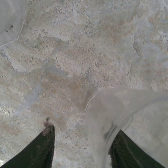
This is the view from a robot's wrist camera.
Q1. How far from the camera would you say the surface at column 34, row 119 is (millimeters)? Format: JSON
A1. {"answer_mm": 131}

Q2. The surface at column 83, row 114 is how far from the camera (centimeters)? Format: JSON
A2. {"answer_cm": 14.6}

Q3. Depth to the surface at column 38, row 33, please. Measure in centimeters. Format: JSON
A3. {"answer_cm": 12.5}

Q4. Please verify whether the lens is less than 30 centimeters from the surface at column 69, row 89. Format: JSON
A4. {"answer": true}

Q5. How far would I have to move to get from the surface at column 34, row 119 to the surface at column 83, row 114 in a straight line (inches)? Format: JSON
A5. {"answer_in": 1.9}

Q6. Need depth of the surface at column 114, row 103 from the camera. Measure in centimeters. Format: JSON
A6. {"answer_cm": 15.2}

